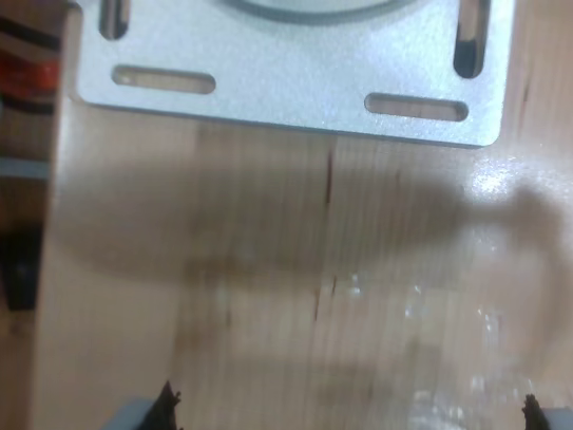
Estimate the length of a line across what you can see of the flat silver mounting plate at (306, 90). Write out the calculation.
Physical size ≈ 13.4 cm
Opposite edges: (76, 73), (507, 73)
Apparent size = 507 - 76 = 431 px
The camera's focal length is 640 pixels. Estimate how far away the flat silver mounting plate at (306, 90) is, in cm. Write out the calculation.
Distance from the camera = focal length * physical size / apparent size = 640 * 13.4 / 431 = 19.9 cm
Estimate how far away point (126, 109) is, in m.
0.205
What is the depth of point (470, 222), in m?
0.211
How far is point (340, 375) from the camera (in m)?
0.216
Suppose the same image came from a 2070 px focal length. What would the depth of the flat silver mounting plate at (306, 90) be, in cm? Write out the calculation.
Distance from the camera = focal length * physical size / apparent size = 2070 * 13.4 / 431 = 64.4 cm
